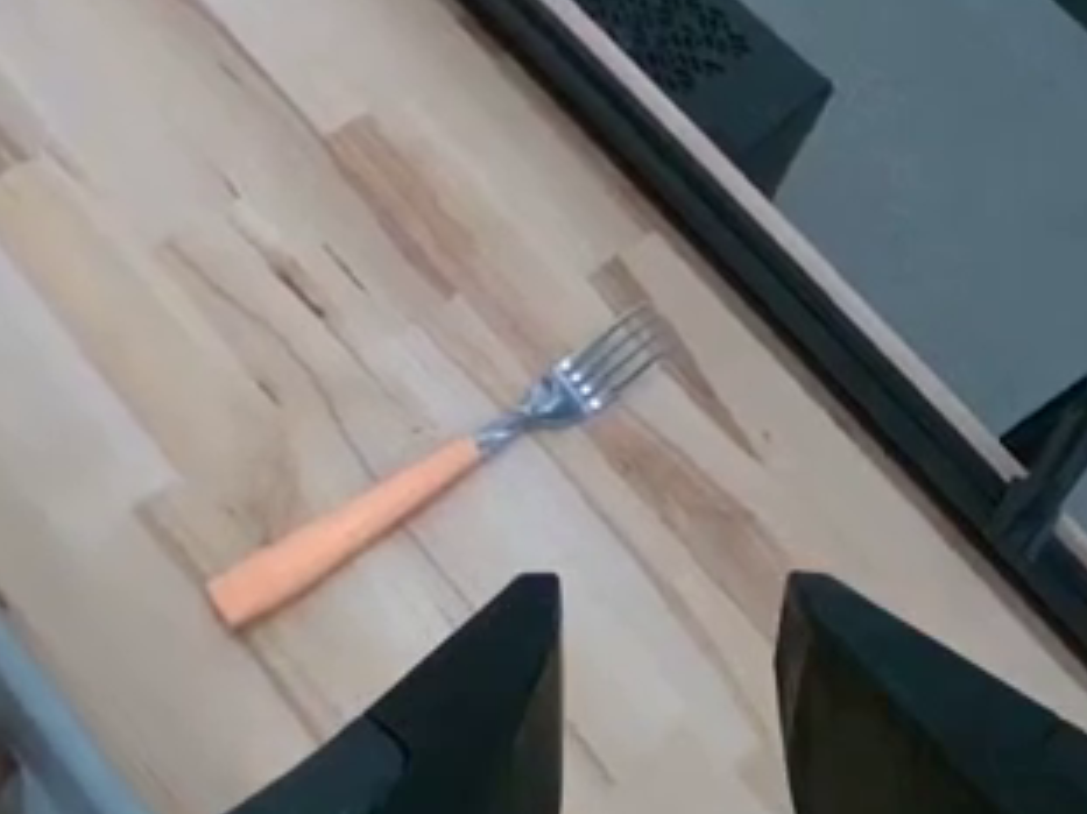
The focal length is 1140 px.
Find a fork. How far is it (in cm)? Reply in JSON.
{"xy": [609, 361], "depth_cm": 46.5}
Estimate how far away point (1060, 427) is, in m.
0.450
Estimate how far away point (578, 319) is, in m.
0.469
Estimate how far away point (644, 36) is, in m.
0.888
